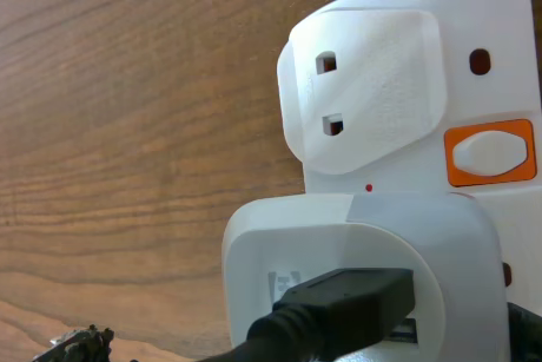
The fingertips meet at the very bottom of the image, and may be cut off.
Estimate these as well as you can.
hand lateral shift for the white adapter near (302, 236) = right: 0.004 m
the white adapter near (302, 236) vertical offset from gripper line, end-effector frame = up: 0.031 m
